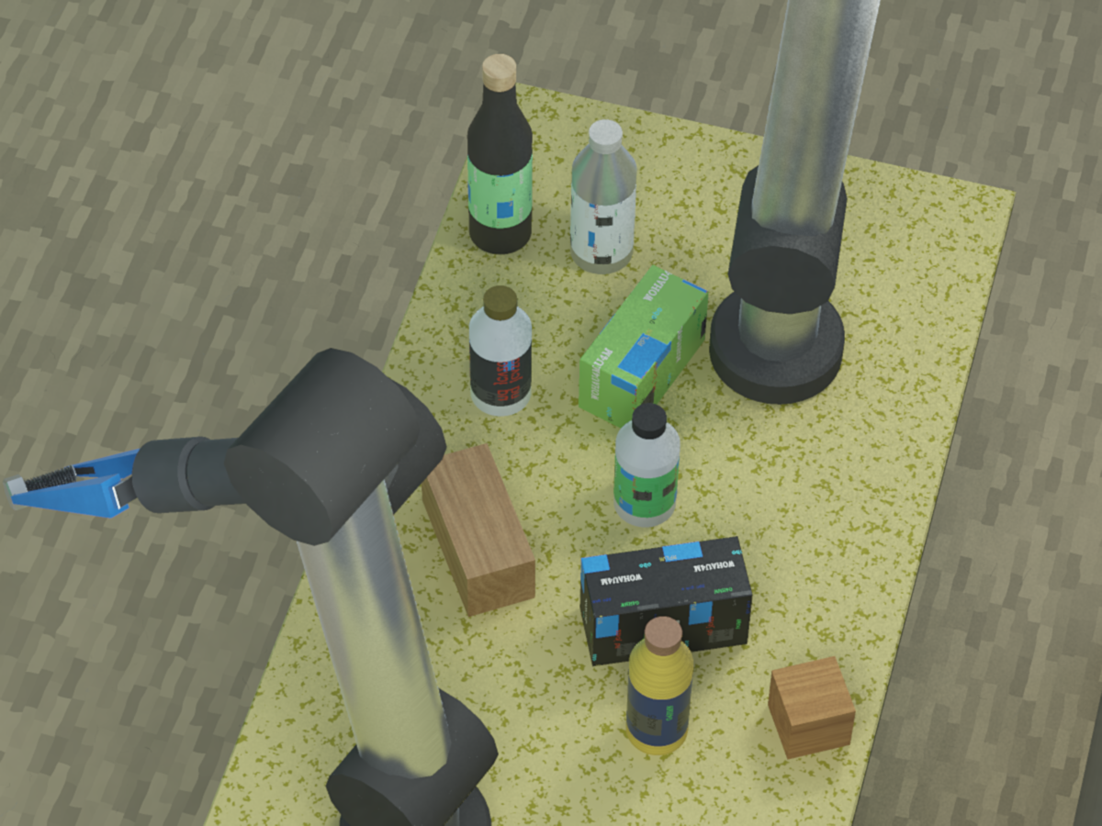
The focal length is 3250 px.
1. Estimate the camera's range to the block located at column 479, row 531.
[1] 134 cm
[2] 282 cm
2
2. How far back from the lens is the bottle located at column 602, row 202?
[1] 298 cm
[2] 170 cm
1
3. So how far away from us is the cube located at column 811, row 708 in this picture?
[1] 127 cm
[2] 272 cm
2
